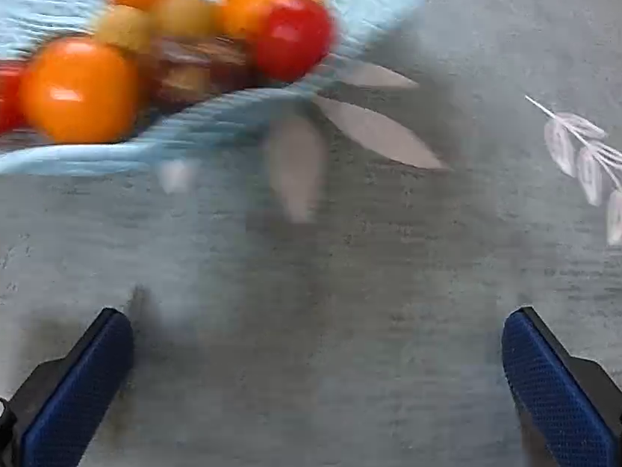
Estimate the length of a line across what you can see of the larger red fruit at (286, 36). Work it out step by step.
Real span ≈ 2.3 cm
Edges: (262, 26), (326, 54)
Span in pixels = √((326 − 262)² + (54 − 26)²) = 70 px
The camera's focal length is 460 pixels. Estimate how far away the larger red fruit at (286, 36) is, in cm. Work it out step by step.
Distance = focal length × real span / span in pixels = 460 × 2.3 / 70 = 15.1 cm
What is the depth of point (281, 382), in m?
0.109
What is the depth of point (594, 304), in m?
0.122
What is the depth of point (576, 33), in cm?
20.5
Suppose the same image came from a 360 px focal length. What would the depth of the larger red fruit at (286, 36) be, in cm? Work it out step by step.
Distance = focal length × real span / span in pixels = 360 × 2.3 / 70 = 11.8 cm
